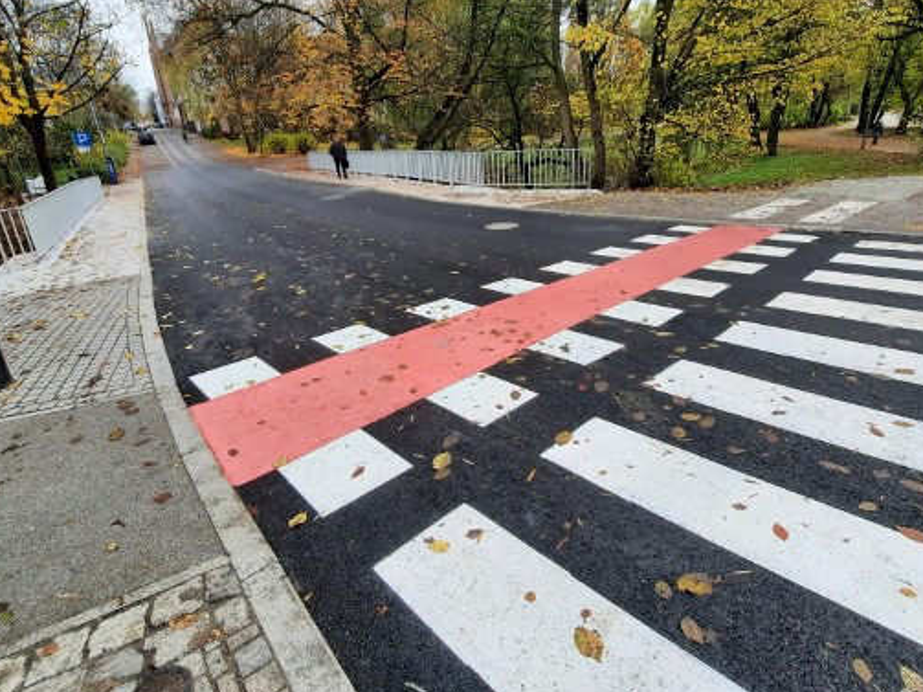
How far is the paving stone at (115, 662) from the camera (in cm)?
215.0
